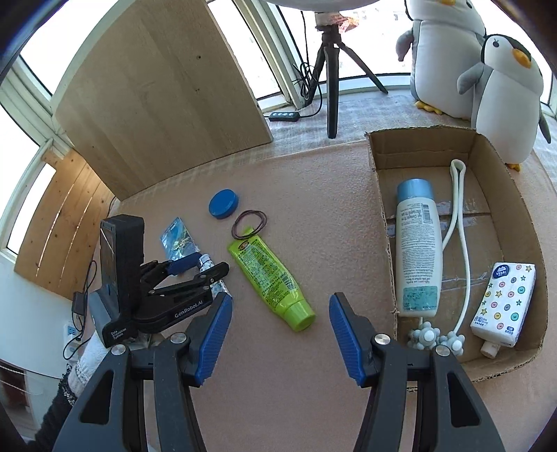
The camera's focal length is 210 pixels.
Estimate the distance from the camera to the spot at pixel (x=350, y=391). Reply in plain English. Estimated at 6 in.
Depth comparison between the spot at pixel (x=189, y=201) and the spot at pixel (x=307, y=251): which is farther? Reply in plain English. The spot at pixel (x=189, y=201) is farther.
How far apart are the spot at pixel (x=350, y=391) and the spot at pixel (x=246, y=421) in real space, point to point? Reply in plain English. Just about 5 in.
What's the camera's distance to the spot at pixel (x=246, y=421)? Reply in plain English. That's 7 in.
Camera-to-spot at pixel (x=263, y=369) range? Reply in plain English. 8 in.
When you look at this photo, can you tell me which of the two, the spot at pixel (x=217, y=271) or the spot at pixel (x=236, y=120), is positioned farther away from the camera that took it? Reply in plain English. I think the spot at pixel (x=236, y=120).
